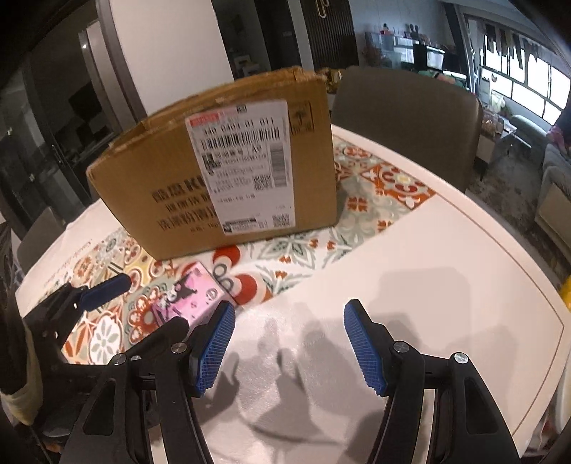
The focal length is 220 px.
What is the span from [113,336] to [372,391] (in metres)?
0.279

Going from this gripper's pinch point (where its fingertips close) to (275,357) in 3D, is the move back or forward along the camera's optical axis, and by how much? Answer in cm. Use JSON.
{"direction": "forward", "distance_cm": 2.8}

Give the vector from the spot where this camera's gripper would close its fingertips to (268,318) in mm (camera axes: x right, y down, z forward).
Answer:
(-18, 25, 50)

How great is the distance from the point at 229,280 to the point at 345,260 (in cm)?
11.4

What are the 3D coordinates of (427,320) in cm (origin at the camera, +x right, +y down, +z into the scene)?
(11.5, 6.2, 14.8)

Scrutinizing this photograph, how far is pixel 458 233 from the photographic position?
0.192 meters

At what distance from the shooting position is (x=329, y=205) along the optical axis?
205 millimetres

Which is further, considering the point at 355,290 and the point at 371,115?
the point at 371,115

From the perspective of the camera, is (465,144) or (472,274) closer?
(472,274)

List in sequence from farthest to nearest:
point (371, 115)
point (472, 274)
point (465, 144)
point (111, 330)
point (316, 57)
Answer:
point (316, 57)
point (371, 115)
point (465, 144)
point (111, 330)
point (472, 274)

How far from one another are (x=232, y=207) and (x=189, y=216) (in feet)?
0.143

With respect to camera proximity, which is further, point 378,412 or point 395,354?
point 378,412

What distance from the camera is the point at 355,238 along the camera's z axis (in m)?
0.216

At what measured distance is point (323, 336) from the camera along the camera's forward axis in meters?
0.162

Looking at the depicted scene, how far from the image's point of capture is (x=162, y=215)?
7.43 inches

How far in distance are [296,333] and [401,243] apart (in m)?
0.133

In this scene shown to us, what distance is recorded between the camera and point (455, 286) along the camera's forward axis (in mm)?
159

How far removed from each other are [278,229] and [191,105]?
20.4 centimetres

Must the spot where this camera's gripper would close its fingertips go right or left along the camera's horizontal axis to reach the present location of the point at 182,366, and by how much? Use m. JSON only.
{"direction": "left", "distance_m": 0.040}

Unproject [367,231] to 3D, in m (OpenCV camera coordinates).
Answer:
(0.081, -0.015, 0.218)

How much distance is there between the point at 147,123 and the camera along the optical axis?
8.99 inches

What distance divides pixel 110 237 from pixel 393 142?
0.582m

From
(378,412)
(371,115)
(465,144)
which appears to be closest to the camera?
(378,412)

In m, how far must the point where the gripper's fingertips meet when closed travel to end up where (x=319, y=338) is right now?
0.053

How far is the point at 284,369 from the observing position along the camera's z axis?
149mm

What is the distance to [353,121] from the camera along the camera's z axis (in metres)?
0.433

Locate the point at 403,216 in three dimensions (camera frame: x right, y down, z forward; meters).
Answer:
(0.129, -0.034, 0.222)
